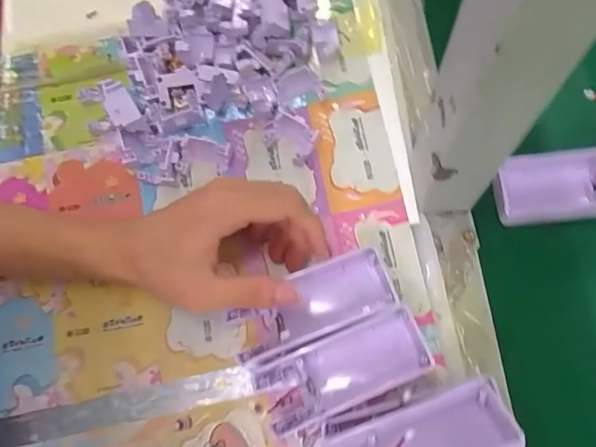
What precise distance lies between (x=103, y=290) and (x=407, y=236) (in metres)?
0.216

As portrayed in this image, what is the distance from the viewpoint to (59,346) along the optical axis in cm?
33.6

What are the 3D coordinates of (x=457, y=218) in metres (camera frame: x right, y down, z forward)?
(0.118, -0.003, 0.342)

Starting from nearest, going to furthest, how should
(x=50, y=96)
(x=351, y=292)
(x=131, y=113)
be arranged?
(x=351, y=292) → (x=131, y=113) → (x=50, y=96)

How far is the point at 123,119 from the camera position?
0.360m

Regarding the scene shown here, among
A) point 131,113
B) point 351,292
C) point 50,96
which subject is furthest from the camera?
point 50,96

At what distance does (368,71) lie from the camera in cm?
37.1

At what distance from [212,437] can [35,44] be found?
333mm

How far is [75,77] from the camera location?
0.404 m

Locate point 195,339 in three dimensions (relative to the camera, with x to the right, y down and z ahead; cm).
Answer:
(-6.7, 7.9, 32.9)

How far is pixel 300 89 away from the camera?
0.379 metres

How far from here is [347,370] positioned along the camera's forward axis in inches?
12.29

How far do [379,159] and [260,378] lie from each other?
175 millimetres

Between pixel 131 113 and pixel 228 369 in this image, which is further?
pixel 131 113

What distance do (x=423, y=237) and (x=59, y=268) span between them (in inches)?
9.31

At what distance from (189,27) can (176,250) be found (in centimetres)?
19.8

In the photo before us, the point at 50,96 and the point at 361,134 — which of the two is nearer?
the point at 361,134

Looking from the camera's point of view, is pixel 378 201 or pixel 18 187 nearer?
pixel 378 201

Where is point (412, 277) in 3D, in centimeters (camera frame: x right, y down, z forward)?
(8.1, 3.8, 32.6)

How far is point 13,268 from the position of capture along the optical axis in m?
0.312

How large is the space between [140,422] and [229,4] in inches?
11.68

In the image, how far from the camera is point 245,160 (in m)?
0.369

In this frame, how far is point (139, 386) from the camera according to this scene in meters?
0.321
